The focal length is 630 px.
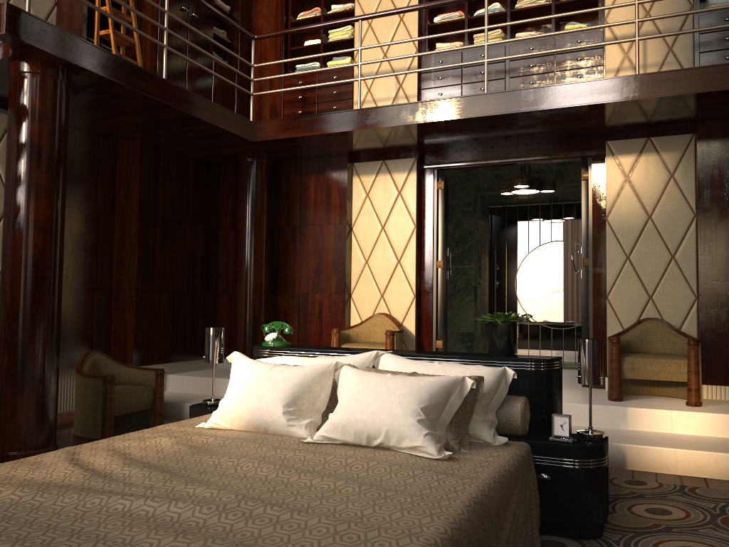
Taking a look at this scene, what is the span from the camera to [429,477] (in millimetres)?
1834

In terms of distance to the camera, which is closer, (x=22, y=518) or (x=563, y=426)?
(x=22, y=518)

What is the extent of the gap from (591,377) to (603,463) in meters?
0.33

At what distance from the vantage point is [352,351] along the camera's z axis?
10.0 feet

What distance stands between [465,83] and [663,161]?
168cm

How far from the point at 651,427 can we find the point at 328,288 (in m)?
2.77

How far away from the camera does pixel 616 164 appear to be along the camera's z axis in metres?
4.71

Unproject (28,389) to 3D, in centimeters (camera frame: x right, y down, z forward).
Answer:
(-180, 62, 338)

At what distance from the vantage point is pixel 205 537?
1318mm

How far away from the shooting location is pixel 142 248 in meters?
5.09

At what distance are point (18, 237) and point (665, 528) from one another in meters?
3.42

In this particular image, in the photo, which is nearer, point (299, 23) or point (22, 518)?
point (22, 518)

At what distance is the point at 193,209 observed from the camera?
567cm

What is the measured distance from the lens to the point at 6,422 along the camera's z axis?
11.0 ft

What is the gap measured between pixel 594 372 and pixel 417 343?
9.43ft

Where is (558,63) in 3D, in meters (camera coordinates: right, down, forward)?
(1.53, -1.65, 4.98)

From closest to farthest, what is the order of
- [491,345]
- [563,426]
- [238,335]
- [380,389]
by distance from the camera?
[380,389], [563,426], [491,345], [238,335]

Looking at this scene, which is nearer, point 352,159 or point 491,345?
point 491,345

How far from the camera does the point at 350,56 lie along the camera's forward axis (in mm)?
6069

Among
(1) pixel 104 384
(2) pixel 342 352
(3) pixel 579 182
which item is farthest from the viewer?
(3) pixel 579 182

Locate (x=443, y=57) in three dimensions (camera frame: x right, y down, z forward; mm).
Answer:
(674, -1835, 5362)

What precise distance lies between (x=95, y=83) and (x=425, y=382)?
288 cm

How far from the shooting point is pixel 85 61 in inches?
141
